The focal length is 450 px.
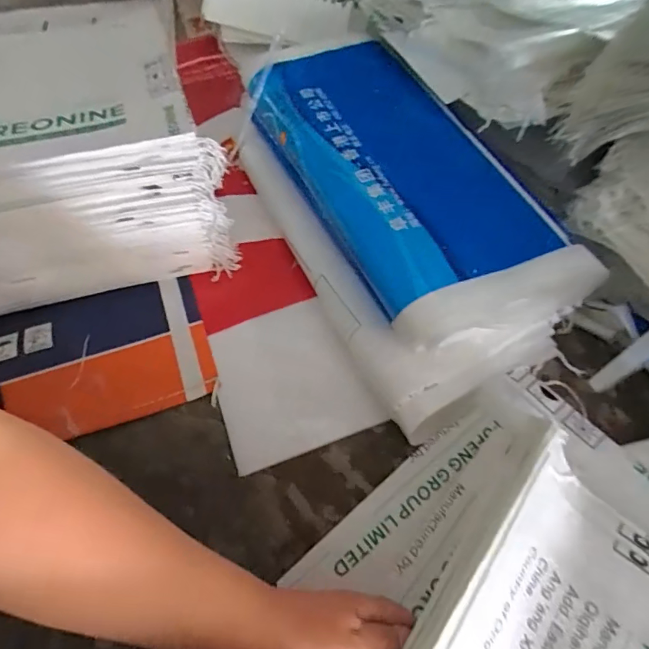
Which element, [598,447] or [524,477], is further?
[598,447]

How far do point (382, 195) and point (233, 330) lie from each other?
276 millimetres

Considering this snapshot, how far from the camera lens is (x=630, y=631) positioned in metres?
0.423

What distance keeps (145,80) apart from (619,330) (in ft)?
3.199

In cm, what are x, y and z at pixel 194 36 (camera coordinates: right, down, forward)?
(-32.9, -72.7, 113.1)

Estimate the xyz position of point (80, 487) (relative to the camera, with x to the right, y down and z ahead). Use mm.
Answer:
(-159, 106, 292)

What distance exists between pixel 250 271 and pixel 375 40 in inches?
17.78

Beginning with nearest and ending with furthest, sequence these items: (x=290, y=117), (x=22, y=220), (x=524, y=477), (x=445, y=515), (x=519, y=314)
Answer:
(x=524, y=477)
(x=445, y=515)
(x=519, y=314)
(x=22, y=220)
(x=290, y=117)

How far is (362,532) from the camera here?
1.588ft

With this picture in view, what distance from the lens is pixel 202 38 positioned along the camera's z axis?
1104 millimetres

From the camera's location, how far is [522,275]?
20.20 inches

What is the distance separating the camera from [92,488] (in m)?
0.299

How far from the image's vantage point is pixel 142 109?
895mm

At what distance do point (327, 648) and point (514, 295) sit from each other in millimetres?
395

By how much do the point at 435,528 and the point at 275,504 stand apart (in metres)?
0.178

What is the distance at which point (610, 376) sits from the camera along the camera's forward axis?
59.5 centimetres

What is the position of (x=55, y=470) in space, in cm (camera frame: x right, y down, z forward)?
(-17.2, 9.4, 28.7)

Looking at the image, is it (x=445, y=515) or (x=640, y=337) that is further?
(x=640, y=337)

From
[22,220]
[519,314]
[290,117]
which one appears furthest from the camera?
[290,117]

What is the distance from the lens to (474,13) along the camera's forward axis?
71.4 centimetres

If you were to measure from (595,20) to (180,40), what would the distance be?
0.958m

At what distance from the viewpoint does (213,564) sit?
0.327 meters

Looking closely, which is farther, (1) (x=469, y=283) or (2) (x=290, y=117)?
(2) (x=290, y=117)
